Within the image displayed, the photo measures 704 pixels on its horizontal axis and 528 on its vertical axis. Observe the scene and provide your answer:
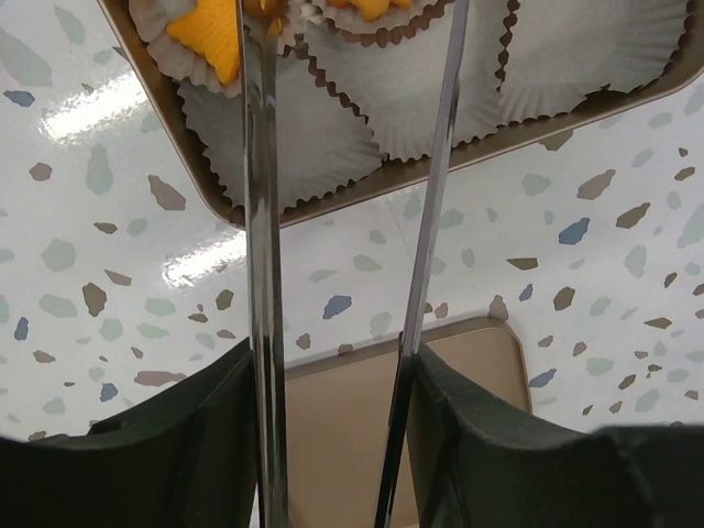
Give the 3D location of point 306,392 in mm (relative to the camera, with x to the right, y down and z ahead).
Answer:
(-33, 77, 265)

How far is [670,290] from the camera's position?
254 millimetres

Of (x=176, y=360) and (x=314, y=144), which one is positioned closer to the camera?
(x=314, y=144)

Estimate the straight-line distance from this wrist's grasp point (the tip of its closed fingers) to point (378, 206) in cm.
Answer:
8.9

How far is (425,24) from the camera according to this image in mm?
161

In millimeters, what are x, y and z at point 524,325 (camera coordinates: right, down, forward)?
(99, 34, 257)

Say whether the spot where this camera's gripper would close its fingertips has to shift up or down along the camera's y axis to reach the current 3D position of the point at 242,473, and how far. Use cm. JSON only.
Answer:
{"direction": "down", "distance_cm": 2.7}

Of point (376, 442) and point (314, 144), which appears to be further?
point (376, 442)

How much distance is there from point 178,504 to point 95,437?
17 mm

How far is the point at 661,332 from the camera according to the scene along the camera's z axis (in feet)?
0.879

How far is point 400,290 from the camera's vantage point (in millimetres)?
239

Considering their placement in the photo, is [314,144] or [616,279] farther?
[616,279]

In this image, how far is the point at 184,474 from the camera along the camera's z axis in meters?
0.070

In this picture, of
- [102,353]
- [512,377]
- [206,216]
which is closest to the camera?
[206,216]

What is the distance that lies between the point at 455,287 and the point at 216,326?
0.447 feet

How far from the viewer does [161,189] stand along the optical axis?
203mm

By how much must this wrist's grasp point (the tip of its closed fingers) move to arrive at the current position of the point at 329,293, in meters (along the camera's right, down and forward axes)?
(-0.008, -0.010, 0.088)

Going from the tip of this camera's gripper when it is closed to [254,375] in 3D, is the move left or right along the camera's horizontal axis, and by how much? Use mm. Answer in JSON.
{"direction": "left", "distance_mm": 21}

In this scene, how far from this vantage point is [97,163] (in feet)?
0.640

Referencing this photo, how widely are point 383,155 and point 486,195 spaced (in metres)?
0.063

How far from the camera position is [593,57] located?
0.180m

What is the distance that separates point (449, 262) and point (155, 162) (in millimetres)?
155

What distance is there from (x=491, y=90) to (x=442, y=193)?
50 mm

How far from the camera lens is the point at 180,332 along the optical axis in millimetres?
240

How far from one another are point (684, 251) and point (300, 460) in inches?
10.68

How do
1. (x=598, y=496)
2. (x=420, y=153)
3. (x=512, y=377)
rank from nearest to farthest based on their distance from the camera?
(x=598, y=496) → (x=420, y=153) → (x=512, y=377)

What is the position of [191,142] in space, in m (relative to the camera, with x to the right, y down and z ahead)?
(-0.061, -0.045, 0.155)
